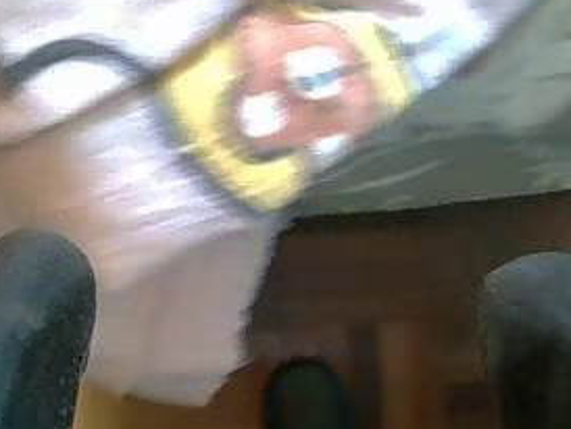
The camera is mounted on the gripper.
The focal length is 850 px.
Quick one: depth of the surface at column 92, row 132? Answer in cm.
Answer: Roughly 18.6 cm from the viewpoint.
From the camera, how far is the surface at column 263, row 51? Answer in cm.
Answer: The depth is 21.3 cm.
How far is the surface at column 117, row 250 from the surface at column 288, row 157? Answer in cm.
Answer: Best guess: 5.0 cm.
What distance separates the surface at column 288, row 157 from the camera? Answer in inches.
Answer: Depth: 8.5 in.
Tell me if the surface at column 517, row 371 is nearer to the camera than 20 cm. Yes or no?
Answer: Yes
